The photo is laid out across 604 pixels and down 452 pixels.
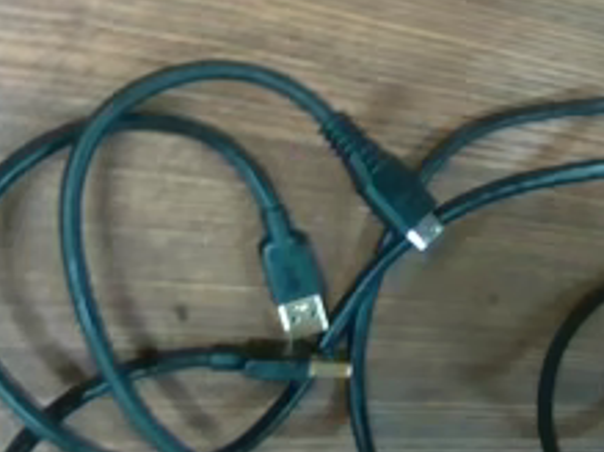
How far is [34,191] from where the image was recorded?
0.834 feet

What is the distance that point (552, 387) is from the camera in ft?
0.994

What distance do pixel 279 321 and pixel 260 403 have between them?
26 mm

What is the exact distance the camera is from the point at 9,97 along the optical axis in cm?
25.0

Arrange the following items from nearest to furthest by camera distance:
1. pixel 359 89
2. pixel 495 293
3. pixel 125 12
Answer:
pixel 125 12, pixel 359 89, pixel 495 293

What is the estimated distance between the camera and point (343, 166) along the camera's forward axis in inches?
10.84

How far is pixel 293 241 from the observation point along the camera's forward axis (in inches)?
10.58

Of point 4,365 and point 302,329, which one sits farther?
point 302,329

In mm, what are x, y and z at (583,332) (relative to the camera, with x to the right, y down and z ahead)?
(100, 38, 308)

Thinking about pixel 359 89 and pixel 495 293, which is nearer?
pixel 359 89

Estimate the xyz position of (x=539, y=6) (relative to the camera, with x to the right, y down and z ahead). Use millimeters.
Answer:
(78, -73, 290)

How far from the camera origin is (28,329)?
258 mm

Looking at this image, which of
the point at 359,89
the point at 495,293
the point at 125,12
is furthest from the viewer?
the point at 495,293

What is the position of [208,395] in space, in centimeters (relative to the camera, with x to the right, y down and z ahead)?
(-2.7, 5.0, 27.3)

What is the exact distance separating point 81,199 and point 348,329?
3.40 inches

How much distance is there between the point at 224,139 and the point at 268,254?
0.116 feet

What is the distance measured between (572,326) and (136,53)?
168 mm

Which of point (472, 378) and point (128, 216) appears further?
point (472, 378)

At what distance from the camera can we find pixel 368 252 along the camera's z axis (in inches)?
11.11

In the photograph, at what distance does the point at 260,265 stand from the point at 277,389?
0.039 meters

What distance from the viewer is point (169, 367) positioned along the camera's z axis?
0.265m

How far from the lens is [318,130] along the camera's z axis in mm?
273

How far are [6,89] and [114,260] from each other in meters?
0.052
